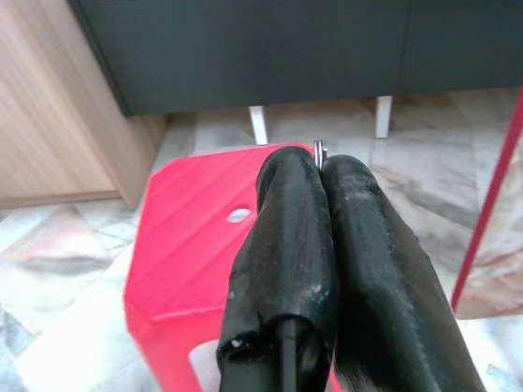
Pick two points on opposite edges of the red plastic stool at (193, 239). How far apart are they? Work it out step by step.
True span ≈ 30.1 cm
Edge pixels: (153, 370), (220, 153)
Span in pixels = √((220 - 153)² + (370 - 153)²) = 227 px
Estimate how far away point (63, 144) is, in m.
0.940
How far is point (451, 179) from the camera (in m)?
1.112
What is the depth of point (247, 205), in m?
0.495
